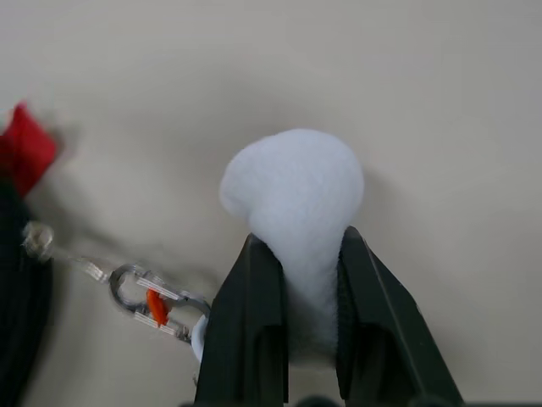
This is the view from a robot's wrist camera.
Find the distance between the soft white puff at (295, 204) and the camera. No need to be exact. 7 cm
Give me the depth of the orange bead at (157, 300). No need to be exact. 11 cm
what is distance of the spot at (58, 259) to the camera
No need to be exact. 12 cm
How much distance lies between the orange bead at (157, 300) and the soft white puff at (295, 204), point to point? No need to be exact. 7 cm
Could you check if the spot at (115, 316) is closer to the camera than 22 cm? Yes
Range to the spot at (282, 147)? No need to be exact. 8 cm
